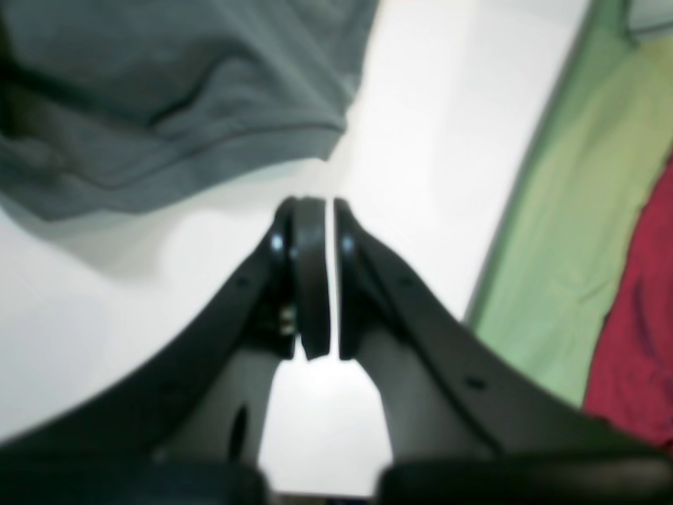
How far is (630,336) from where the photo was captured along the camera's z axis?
0.45m

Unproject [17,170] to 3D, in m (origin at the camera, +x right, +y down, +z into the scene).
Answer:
(-0.133, -0.034, 0.156)

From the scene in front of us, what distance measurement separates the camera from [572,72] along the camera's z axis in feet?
1.10

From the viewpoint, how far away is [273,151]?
0.647 feet

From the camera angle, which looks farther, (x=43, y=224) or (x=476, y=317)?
(x=476, y=317)

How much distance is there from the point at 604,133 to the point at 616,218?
91mm

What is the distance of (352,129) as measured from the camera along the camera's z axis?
0.800 ft

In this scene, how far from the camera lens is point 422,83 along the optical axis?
10.45 inches

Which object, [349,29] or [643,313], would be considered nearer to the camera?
[349,29]

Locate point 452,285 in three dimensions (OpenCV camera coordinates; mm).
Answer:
(91, 26, 305)

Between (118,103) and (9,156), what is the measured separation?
49 mm

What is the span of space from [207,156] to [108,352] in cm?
11.2

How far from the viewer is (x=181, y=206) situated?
0.659ft

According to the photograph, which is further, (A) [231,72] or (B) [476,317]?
(B) [476,317]

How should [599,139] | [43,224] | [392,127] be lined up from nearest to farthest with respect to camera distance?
1. [43,224]
2. [392,127]
3. [599,139]

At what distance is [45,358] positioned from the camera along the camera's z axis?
0.18 metres

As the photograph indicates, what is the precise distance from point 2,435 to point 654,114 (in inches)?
22.72

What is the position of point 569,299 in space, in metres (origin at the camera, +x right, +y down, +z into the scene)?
(0.230, 0.046, 0.385)

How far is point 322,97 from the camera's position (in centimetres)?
20.4

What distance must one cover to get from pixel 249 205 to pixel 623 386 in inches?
19.31

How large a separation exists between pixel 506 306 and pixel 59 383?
32.2cm

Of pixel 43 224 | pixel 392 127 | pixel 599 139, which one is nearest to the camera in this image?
pixel 43 224

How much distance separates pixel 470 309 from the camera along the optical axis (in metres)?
0.32
